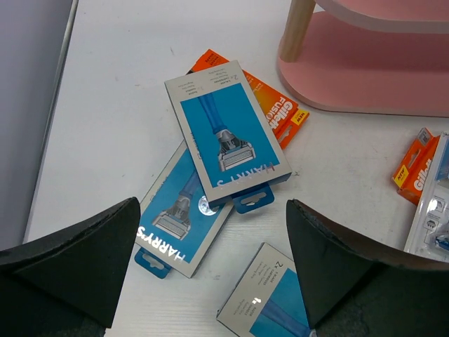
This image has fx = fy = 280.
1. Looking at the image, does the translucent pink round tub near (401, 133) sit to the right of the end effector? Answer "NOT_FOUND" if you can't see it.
NOT_FOUND
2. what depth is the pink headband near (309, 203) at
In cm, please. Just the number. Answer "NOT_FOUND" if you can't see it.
NOT_FOUND
